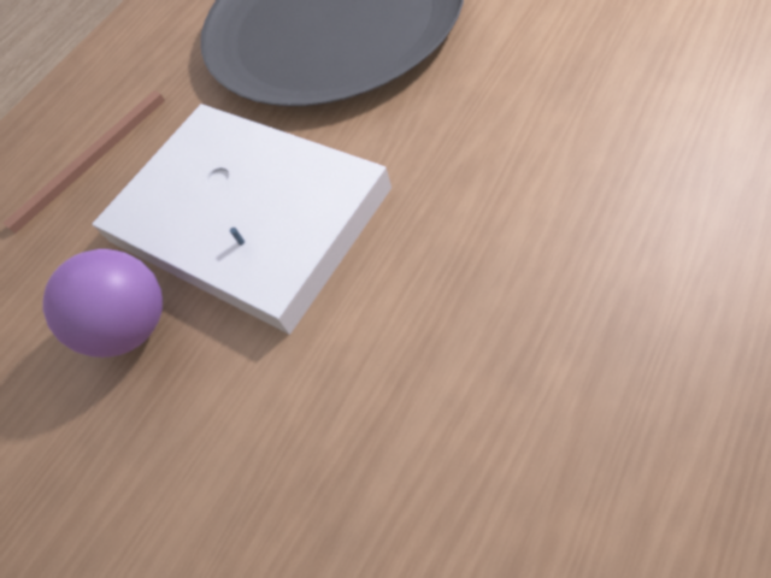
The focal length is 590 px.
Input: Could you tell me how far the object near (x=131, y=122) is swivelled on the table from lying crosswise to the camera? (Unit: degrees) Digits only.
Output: 51
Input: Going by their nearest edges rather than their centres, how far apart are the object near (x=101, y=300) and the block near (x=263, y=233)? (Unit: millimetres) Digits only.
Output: 12
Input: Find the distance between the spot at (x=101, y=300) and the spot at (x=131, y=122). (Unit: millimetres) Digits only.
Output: 221
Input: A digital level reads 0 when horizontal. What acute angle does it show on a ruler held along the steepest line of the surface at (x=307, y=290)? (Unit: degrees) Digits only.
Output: 90
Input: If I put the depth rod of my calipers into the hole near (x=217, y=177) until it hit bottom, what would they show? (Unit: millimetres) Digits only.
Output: 3
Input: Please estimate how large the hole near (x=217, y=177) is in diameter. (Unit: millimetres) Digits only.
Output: 17
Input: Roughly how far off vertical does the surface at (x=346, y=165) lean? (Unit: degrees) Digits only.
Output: 90
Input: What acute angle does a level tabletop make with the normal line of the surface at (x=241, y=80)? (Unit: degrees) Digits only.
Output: 72
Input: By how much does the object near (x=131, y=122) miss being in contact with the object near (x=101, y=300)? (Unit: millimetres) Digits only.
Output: 123
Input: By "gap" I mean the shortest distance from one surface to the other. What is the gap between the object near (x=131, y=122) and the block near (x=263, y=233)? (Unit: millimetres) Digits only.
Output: 62
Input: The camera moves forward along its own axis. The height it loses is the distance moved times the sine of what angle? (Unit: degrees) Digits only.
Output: 58
